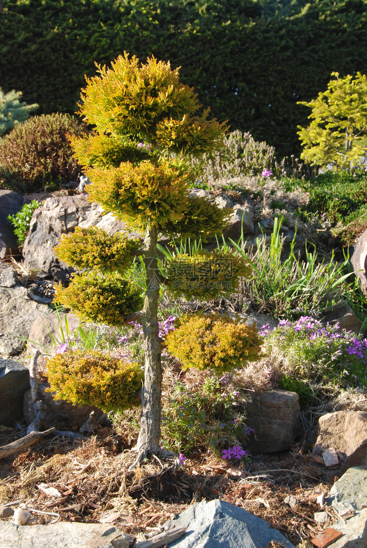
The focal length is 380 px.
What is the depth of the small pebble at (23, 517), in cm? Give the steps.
Opposite edges: (13, 516), (31, 516)
Actual size ≈ 10.5 cm
Apparent size = 31 - 13 = 18 px
Distance from the camera = focal length · actual size / apparent size = 380 · 10.5 / 18 = 221.7 cm
